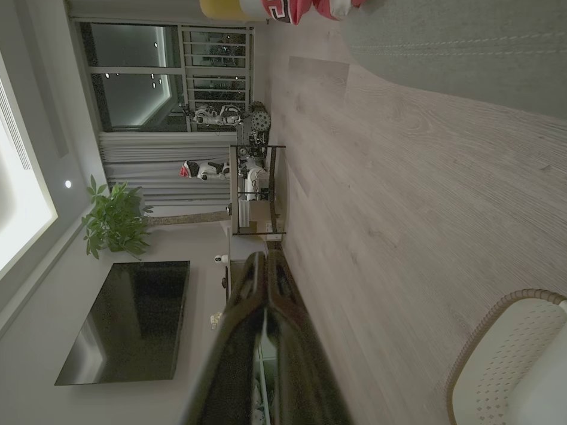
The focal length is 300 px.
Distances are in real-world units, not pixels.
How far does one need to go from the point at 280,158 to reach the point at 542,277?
7.946 feet

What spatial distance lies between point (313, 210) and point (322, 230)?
17.2 cm

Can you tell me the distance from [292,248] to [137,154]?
2627 millimetres

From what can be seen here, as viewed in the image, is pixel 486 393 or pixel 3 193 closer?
pixel 486 393

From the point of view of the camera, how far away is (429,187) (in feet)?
2.520

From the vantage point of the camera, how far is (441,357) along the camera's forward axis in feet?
2.448

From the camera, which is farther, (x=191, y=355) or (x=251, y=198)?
(x=251, y=198)

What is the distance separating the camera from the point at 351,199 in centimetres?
123.0

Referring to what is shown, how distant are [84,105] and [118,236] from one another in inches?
65.09

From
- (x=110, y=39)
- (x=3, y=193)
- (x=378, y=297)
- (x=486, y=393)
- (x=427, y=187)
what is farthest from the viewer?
(x=110, y=39)

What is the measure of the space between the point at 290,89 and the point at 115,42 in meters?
2.657

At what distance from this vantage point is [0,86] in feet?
8.477

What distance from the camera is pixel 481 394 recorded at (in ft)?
1.579

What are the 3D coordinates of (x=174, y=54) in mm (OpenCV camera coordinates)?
(-1335, -1946, 3593)

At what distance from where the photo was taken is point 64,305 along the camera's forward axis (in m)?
2.612

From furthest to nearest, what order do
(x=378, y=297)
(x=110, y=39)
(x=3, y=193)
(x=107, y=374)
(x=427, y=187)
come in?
1. (x=110, y=39)
2. (x=3, y=193)
3. (x=107, y=374)
4. (x=378, y=297)
5. (x=427, y=187)

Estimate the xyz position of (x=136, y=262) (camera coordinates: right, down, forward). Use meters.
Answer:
(-1.510, 0.523, 2.990)

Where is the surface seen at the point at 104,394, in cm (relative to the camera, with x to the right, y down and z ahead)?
(-121.2, 124.4, 193.4)

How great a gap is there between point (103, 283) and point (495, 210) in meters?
3.162

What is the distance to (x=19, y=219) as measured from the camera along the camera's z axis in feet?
9.718

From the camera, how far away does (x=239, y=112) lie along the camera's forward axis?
3.379 m

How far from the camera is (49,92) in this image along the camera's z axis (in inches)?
129.07

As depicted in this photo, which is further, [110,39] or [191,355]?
[110,39]
